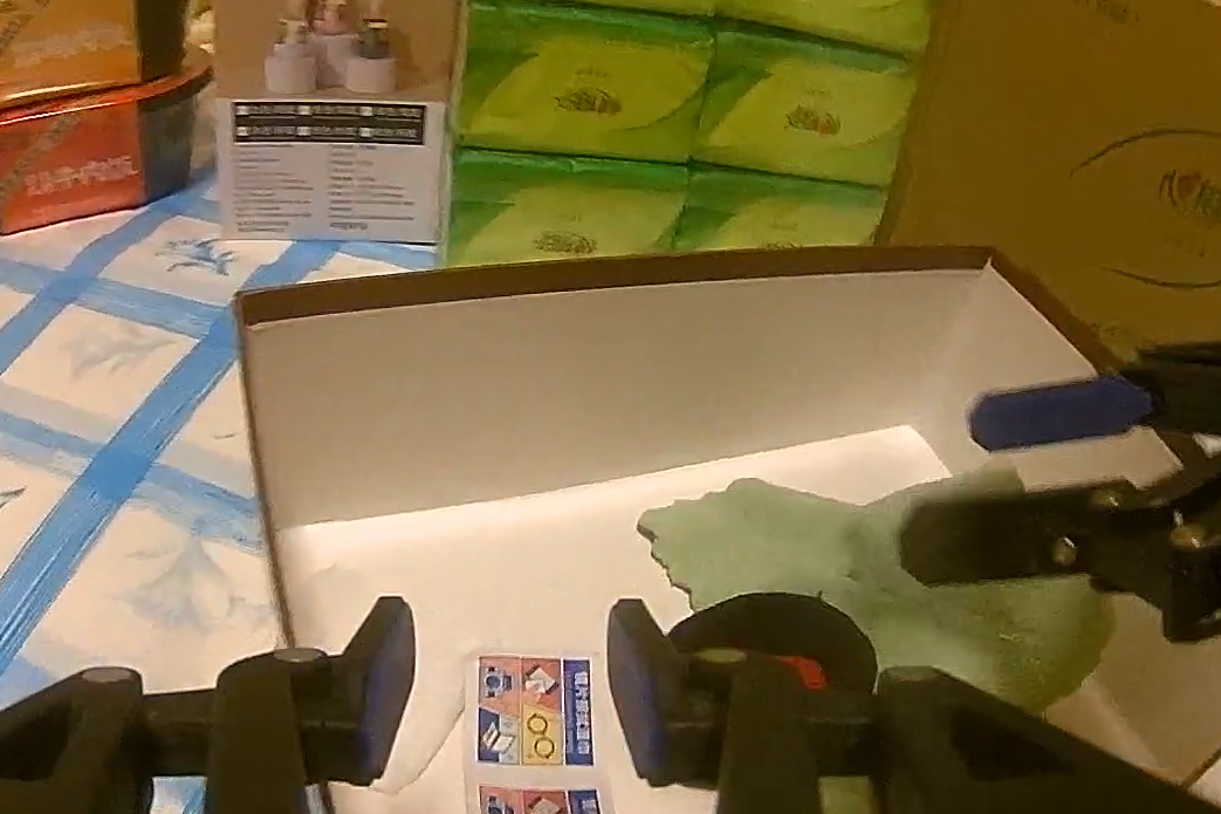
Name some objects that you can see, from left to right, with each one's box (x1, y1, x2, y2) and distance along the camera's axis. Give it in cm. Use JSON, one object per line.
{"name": "green tissue pack", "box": [445, 150, 688, 265], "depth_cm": 46.9}
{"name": "small printed packet", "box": [475, 654, 595, 767], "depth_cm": 29.4}
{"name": "green cloth", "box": [638, 470, 1113, 713], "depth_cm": 27.1}
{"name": "green tissue pack", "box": [673, 165, 887, 251], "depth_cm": 48.4}
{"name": "green tissue pack", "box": [692, 28, 917, 186], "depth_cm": 44.8}

